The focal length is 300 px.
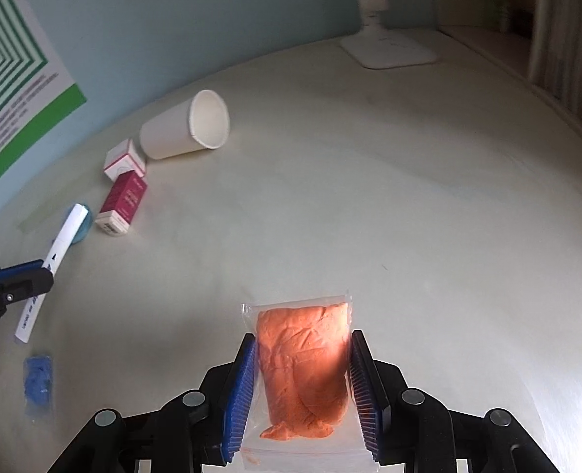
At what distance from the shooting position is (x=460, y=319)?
15.6 cm

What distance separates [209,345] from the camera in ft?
0.620

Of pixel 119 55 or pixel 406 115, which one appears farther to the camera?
pixel 119 55

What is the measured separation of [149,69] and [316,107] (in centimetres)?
36.3

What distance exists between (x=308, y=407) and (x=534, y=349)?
0.150 meters

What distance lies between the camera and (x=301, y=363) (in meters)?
0.098

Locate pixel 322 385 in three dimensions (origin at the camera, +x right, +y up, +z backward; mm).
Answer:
(11, -50, -93)

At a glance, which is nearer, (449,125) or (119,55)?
(449,125)

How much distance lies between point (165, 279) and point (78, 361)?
12.2 centimetres

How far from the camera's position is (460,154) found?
0.232 m

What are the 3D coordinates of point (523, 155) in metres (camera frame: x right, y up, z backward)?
(0.218, 0.085, -0.215)

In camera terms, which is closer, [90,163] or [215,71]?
[90,163]

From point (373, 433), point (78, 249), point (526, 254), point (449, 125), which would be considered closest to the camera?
point (373, 433)

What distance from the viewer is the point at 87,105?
0.465m

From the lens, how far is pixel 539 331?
0.135 m

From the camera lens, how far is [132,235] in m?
0.277

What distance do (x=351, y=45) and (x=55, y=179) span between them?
0.598 m

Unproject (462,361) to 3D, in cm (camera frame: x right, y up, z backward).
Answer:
(9.9, -7.0, -14.2)

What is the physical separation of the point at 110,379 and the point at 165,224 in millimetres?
150

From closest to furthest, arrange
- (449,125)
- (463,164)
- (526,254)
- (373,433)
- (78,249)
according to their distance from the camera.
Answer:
(373,433)
(526,254)
(463,164)
(449,125)
(78,249)

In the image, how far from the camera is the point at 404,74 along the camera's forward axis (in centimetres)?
33.3

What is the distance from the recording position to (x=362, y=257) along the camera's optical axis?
7.82 inches

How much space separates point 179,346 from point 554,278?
0.274 m
